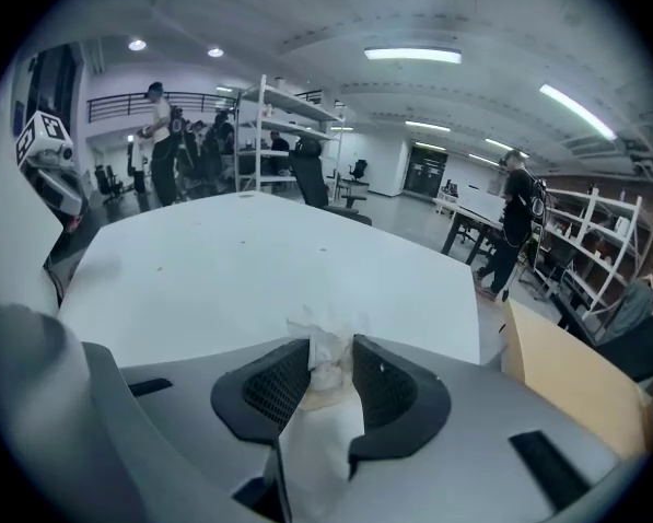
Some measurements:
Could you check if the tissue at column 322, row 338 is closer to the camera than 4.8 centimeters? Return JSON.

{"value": false}

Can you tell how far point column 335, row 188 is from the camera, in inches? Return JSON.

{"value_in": 146.4}

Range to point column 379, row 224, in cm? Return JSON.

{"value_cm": 303.8}

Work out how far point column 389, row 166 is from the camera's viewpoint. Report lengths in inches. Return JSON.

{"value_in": 220.0}

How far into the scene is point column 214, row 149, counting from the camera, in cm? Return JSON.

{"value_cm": 219.7}

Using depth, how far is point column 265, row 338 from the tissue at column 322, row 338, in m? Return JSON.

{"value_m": 0.055}

